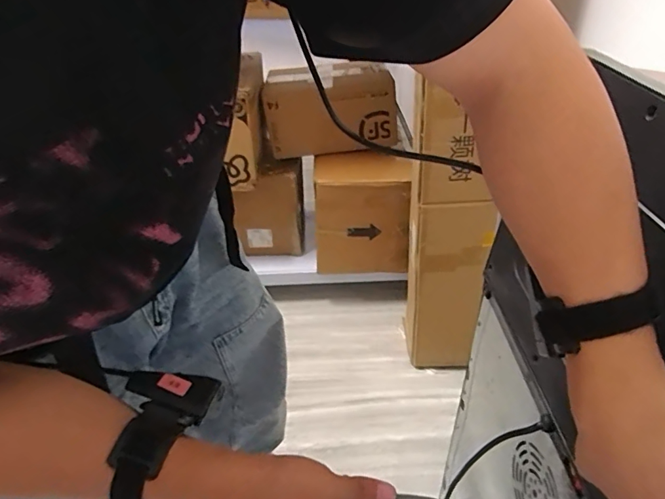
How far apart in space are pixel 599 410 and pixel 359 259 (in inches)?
49.52

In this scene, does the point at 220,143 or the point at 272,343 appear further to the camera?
the point at 272,343

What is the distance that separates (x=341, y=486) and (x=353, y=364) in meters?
1.134

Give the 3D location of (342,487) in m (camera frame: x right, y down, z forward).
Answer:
(0.007, 0.167, 0.337)

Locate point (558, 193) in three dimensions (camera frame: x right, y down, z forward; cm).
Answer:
(12.4, -3.1, 25.0)

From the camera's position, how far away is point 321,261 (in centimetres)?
156.0

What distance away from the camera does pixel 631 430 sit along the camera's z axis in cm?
26.2

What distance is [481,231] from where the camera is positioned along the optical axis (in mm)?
1163

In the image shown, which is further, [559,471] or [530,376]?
[530,376]

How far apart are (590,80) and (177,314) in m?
0.510

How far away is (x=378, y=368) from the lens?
143.9 centimetres

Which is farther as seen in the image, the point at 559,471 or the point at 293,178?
the point at 293,178

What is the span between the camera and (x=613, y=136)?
0.844 ft

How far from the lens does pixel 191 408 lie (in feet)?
1.221

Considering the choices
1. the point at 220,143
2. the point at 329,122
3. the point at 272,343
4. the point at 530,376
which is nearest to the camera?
the point at 220,143

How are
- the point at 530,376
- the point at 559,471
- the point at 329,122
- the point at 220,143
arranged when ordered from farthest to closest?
the point at 329,122 → the point at 530,376 → the point at 559,471 → the point at 220,143

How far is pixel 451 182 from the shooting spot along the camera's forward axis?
1.084 meters

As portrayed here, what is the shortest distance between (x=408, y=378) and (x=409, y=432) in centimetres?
17.1

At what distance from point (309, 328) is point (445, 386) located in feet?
1.588

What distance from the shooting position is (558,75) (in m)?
0.252

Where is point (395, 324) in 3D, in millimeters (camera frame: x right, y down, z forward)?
(211, 248, 1552)

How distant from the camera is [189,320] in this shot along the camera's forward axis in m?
0.642

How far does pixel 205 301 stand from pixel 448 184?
661mm
